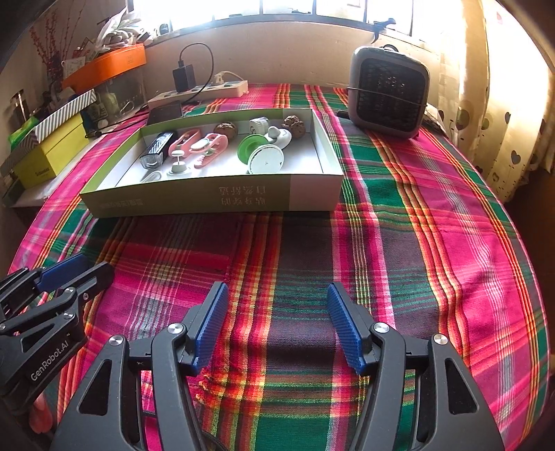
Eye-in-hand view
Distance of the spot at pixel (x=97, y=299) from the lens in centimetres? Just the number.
11.6

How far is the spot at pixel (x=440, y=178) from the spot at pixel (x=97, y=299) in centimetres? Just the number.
37.3

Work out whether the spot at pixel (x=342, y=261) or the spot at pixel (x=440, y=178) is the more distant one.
spot at pixel (x=440, y=178)

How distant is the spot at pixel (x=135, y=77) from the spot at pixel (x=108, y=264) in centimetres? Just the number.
64.6

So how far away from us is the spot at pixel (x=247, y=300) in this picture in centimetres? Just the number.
12.2

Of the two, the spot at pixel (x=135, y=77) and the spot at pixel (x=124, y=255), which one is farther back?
spot at pixel (x=135, y=77)

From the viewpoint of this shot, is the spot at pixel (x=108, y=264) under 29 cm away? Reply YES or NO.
YES

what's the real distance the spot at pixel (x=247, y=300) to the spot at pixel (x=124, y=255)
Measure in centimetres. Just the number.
11.1

